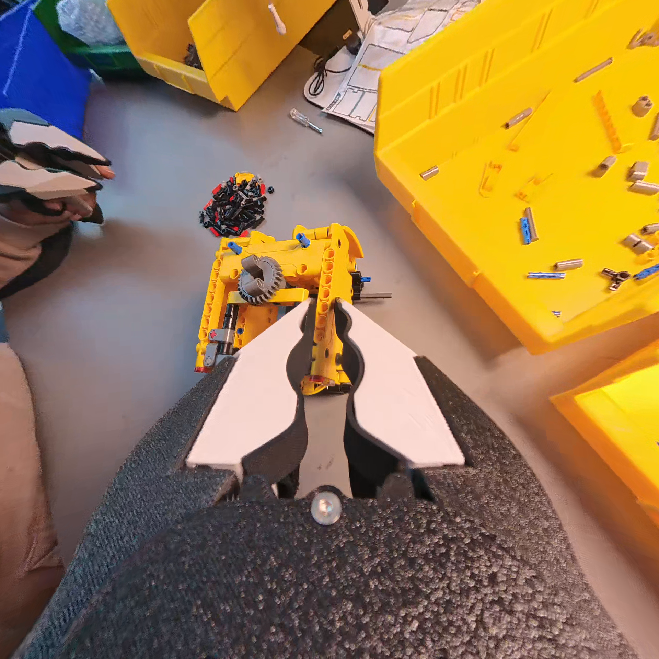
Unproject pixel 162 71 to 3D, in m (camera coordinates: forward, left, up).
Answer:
(0.396, 0.239, 0.369)

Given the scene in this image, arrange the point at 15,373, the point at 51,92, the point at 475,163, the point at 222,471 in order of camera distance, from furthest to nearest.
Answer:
the point at 51,92 → the point at 15,373 → the point at 475,163 → the point at 222,471

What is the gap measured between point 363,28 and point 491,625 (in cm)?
49.5

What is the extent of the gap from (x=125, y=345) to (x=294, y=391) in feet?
1.075

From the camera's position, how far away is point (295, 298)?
0.151m

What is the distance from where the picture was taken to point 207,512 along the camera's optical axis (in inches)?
2.00

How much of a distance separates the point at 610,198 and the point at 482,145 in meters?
0.116

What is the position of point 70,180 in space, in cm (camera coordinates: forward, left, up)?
(26.6, 24.9, 14.4)

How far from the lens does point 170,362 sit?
0.295m

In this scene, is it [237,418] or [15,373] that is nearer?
[237,418]

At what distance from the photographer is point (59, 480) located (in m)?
0.288

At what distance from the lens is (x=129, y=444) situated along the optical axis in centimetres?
27.8

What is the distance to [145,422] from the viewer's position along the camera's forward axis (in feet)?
0.922

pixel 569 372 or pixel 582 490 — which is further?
pixel 569 372

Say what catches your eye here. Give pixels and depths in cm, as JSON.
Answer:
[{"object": "grey gear", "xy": [260, 274], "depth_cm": 16.0}]

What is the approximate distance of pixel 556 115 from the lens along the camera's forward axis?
0.254 m

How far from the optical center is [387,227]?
0.896ft

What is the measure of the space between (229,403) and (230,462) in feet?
0.059
